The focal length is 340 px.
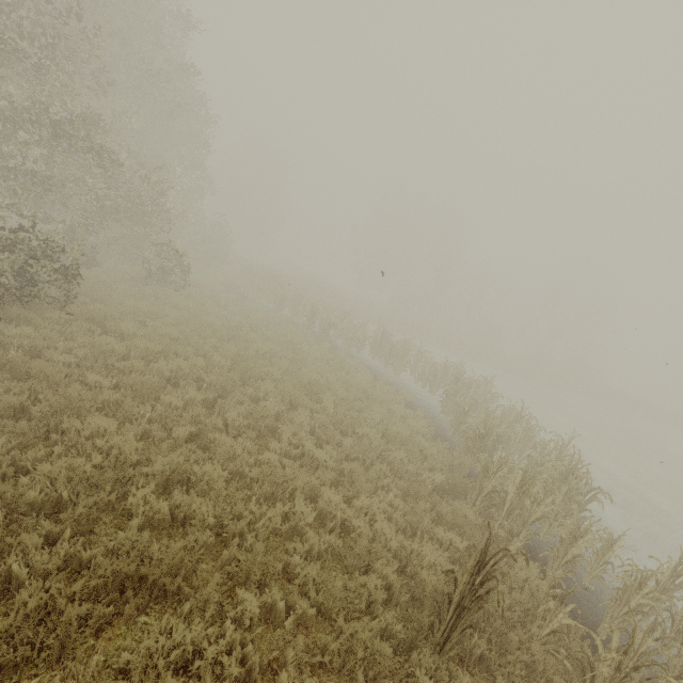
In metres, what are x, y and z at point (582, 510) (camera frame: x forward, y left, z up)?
(8.33, -5.87, -4.13)

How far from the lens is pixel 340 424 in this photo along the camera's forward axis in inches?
378

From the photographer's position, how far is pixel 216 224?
2869cm

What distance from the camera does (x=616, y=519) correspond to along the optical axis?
10656 millimetres

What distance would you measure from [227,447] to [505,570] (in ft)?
14.7

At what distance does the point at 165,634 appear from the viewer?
10.3 feet

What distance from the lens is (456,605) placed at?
13.6ft

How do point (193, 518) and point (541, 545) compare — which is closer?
point (193, 518)

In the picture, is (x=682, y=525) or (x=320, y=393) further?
(x=682, y=525)

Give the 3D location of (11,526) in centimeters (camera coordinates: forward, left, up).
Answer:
(392, 380, -213)

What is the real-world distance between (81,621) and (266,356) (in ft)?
31.4

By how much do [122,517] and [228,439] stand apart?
206 cm

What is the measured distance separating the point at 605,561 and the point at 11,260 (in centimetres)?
1479

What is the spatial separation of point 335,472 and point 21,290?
9356mm

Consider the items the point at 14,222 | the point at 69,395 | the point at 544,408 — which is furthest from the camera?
the point at 544,408

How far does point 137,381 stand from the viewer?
7578 millimetres

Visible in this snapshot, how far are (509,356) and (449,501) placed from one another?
1159 inches

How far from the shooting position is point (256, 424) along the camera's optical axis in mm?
7828

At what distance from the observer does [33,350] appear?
767 centimetres

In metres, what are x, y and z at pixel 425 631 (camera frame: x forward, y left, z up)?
(4.19, -1.03, -3.55)

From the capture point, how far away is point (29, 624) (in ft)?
11.0

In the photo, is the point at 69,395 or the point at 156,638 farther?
the point at 69,395

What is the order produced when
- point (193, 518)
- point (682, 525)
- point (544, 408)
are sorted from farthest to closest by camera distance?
point (544, 408), point (682, 525), point (193, 518)
